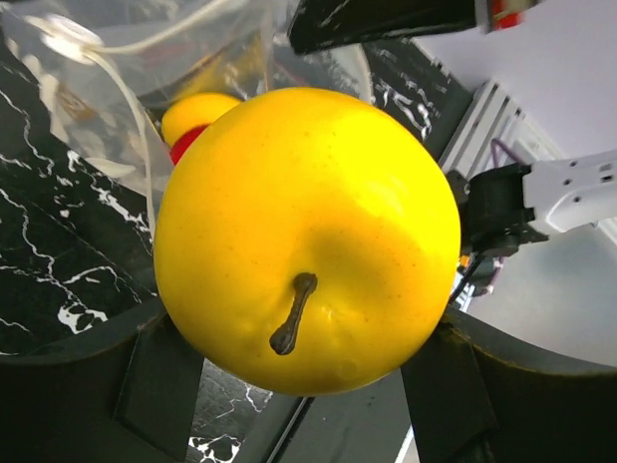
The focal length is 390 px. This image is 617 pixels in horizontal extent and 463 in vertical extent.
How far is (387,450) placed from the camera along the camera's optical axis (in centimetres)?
41.6

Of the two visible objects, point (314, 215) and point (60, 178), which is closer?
point (314, 215)

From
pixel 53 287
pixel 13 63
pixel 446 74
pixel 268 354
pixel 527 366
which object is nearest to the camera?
pixel 527 366

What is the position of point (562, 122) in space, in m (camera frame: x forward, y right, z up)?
(0.640, 0.422, 0.181)

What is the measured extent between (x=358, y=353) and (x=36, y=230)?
0.347 m

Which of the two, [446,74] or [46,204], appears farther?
[446,74]

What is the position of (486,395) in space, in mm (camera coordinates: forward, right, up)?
(67, 31, -29)

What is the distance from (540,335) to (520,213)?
0.284m

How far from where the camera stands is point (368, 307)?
0.285 ft

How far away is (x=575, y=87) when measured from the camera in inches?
23.21

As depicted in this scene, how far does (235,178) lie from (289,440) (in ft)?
1.209

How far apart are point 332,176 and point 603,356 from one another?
73.0 centimetres

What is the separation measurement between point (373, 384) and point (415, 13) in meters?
0.376

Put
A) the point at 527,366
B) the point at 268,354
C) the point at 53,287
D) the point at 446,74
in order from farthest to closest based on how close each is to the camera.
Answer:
the point at 446,74 > the point at 53,287 > the point at 268,354 > the point at 527,366

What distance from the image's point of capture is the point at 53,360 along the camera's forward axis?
64mm

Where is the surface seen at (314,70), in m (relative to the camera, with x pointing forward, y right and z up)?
(0.496, 0.008, 0.206)

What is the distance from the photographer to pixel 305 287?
81 millimetres

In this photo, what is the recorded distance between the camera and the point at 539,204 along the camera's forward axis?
36.2 cm

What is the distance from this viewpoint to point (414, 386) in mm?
117

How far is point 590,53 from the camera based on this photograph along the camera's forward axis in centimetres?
54.5

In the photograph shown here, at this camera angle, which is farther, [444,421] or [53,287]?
[53,287]

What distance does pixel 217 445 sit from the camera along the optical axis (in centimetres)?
35.1

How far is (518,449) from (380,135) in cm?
6.3
